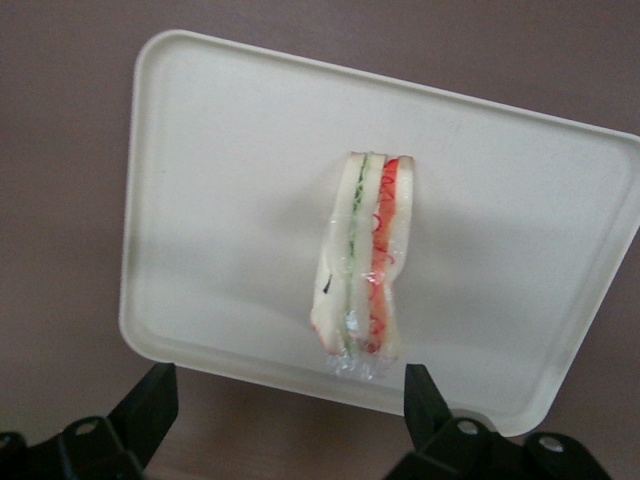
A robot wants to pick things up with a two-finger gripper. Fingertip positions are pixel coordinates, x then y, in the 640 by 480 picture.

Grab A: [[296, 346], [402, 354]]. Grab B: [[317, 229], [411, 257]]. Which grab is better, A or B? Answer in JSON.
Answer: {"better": "B", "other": "slips"}

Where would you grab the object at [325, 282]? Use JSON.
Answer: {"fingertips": [[303, 258], [416, 270]]}

